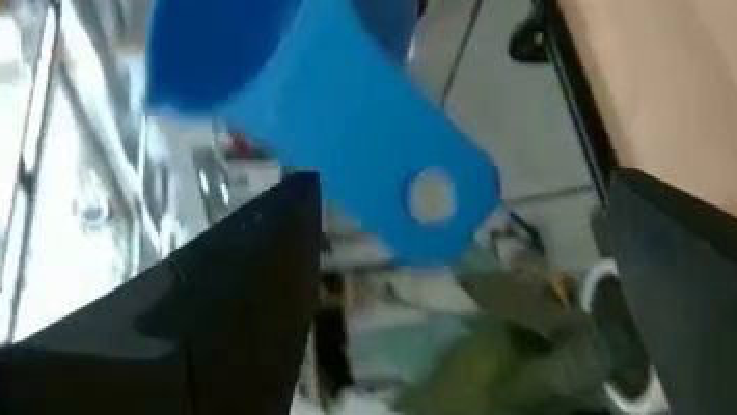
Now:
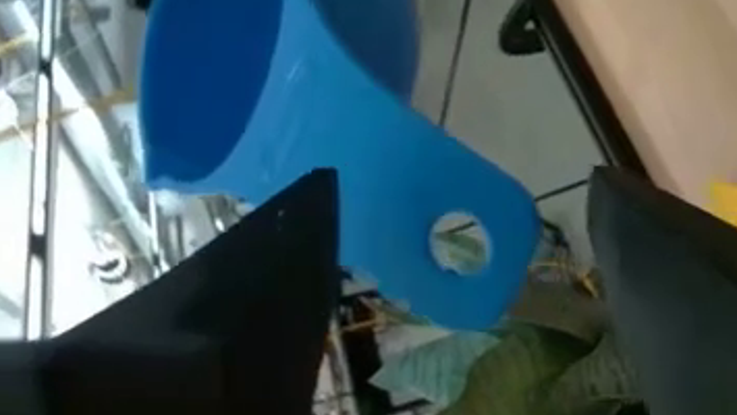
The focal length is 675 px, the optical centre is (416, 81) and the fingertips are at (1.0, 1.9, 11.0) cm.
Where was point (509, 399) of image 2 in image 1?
[473, 386]
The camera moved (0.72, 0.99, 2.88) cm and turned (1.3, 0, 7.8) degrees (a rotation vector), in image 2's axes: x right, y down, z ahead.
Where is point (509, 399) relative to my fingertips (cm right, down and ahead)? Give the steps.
In image 1: (473, 386)
Lens distortion: small
Corrected for the turn = (473, 386) rotated by (-1.3, 0, -7.8) degrees = (516, 394)
Shift in x = 516 − 509 = 7 px, too small to triangulate
Depth by eye ≈ 32.8 cm
Right of the camera ≈ 4.6 cm
Down from the camera ≈ 15.6 cm
From the fingertips = (right, down, depth) − fingertips = (4.6, 15.6, 32.8) − (1.0, 1.9, 11.0) = (3.6, 13.7, 21.8) cm
Between the fingers? no
